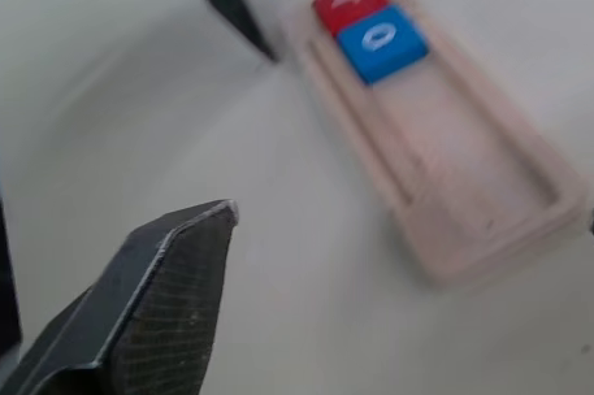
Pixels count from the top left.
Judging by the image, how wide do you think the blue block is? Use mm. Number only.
32

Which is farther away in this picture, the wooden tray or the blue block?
blue block

